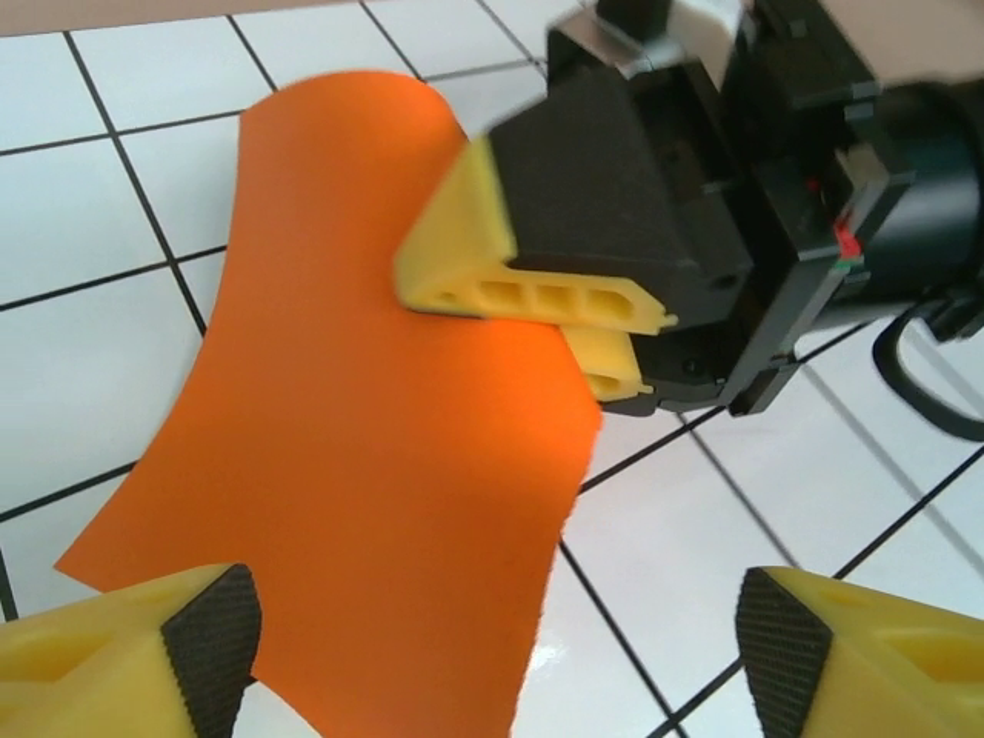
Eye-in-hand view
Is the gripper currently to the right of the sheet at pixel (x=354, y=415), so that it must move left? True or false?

True.

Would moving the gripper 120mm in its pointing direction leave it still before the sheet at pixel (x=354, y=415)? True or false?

False.

